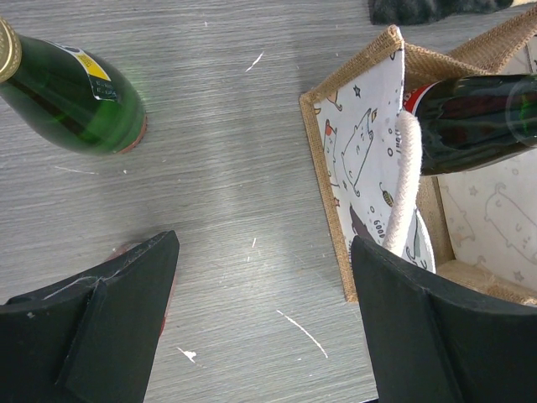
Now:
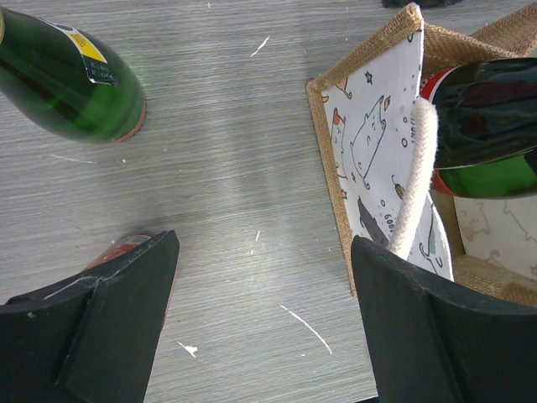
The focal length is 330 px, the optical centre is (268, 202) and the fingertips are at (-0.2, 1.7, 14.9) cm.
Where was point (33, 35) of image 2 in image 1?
[45, 58]
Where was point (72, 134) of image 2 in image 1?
[76, 147]
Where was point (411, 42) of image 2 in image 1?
[393, 60]
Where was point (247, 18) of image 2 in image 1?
[242, 36]
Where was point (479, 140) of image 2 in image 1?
[459, 149]
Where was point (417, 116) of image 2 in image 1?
[402, 126]
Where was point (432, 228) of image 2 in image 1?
[417, 232]
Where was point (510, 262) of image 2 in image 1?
[495, 267]
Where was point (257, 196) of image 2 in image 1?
[253, 205]
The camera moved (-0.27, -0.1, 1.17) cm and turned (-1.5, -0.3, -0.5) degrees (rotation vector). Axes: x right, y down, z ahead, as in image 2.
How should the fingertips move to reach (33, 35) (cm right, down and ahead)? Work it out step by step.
Same point in image 1: (45, 58)
Lens distortion: small
Without the rotation = (45, 58) rotated by (1.5, 0.3, 0.5) degrees = (46, 46)
Shift in x = 46 − 33 = 13 px
Pixels from centre = 46 − 268 = -222 px
Depth = (focal length × move right − pixels from centre × move ahead) ÷ shift = (330 × (-0.27) − (-222) × 1.17) ÷ 13 = (-89.1 − (-259.74)) ÷ 13 = 170.64 ÷ 13 = 13.1 cm
Right of the camera ≈ -9.5 cm
Down from the camera ≈ -6.7 cm
Offset = (right, down, depth) − fingertips = (-9.5, -6.7, 13.1) − (-0.2, 1.7, 14.9) = (-9.3, -8.4, -1.8) cm
Would closing now pinch that exact spot? no
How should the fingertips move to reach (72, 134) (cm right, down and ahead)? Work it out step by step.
Same point in image 1: (76, 147)
Lens distortion: small
Without the rotation = (76, 147) rotated by (1.5, 0.3, 0.5) degrees = (78, 137)
Shift in x = 78 − 72 = 6 px, too small to triangulate
Depth by eye ≈ 19.8 cm
Right of the camera = (x − centre x) × depth ÷ focal length = (72 − 268) × 19.8 ÷ 330 = -11.8 cm
Down from the camera = (y − centre y) × depth ÷ focal length = (134 − 202) × 19.8 ÷ 330 = -4.1 cm
Offset = (right, down, depth) − fingertips = (-11.8, -4.1, 19.8) − (-0.2, 1.7, 14.9) = (-11.6, -5.8, 4.9) cm
Would closing now pinch that exact spot? no
